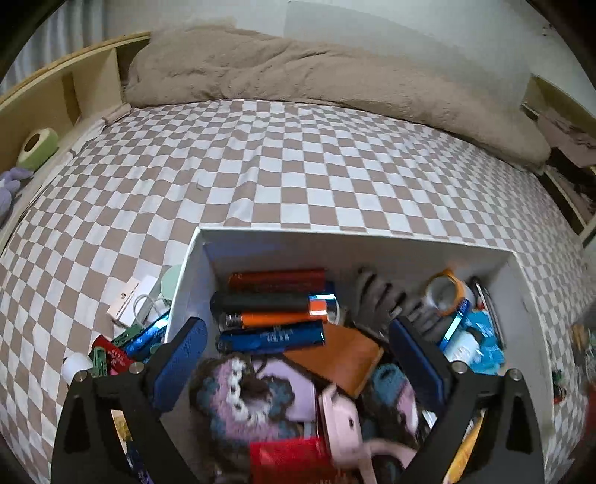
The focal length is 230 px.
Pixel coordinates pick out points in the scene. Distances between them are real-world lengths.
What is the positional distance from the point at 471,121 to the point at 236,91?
833mm

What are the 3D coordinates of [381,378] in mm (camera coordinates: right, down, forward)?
(56, 81, 126)

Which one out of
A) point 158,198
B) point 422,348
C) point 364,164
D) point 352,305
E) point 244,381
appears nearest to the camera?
point 422,348

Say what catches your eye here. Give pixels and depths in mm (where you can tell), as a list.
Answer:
- white charger (129, 300): 193 mm
- wooden shelf (45, 97)
- white box (358, 238): 151 mm
- beige duvet (298, 71): 549 mm

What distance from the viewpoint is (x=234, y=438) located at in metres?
0.106

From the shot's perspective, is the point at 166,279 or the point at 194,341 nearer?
the point at 194,341

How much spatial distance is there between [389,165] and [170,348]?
1.549 feet

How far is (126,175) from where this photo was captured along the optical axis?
0.326 m

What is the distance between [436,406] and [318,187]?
33.4cm

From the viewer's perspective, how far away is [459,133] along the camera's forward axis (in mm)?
602

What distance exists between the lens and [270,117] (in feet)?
1.629

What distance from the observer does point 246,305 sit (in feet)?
0.552

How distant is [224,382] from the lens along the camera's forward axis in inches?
4.78

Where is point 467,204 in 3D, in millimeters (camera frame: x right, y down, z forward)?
(376, -110, 389)

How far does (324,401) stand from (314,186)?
30.9 centimetres

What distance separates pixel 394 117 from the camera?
0.614 meters

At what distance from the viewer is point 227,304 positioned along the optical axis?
0.555ft

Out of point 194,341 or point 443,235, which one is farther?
point 443,235
